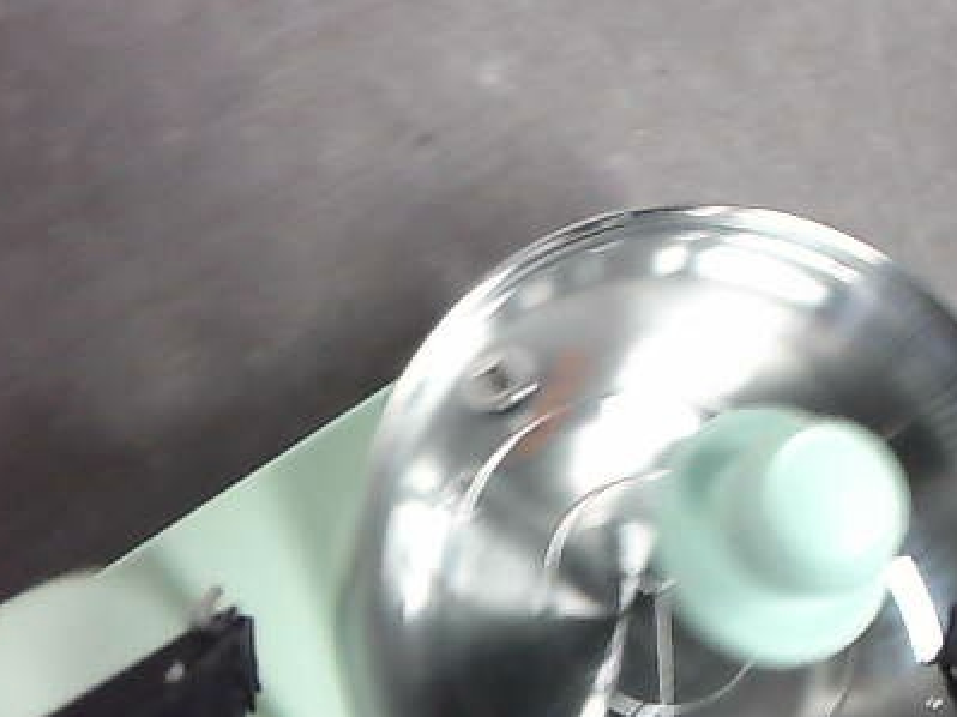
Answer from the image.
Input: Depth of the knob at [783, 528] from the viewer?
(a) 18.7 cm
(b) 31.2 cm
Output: a
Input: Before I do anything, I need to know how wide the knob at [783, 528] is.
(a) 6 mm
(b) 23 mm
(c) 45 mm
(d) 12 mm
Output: c
